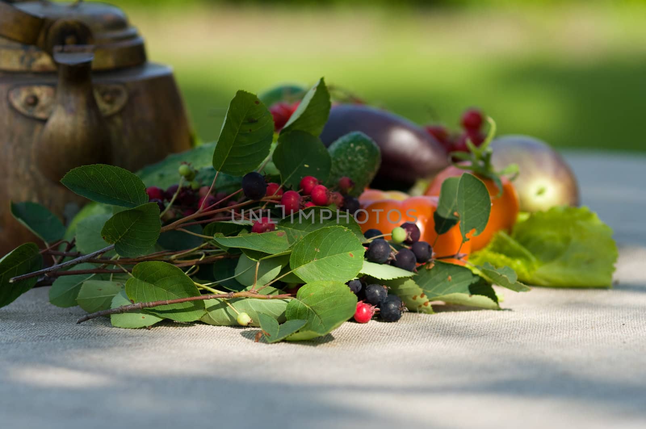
How far does the camera sit from the berry cluster at <298, 197>?
A: 19.8 inches
B: 32.7 inches
A

Farther one, the dark purple fruit at <391, 142> or the orange tomato at <413, 212>?
A: the dark purple fruit
B: the orange tomato
A

Depth to the stem of berry at <181, 300>, please.
A: 36.8 inches
B: 9.9 inches
C: 19.1 inches
C

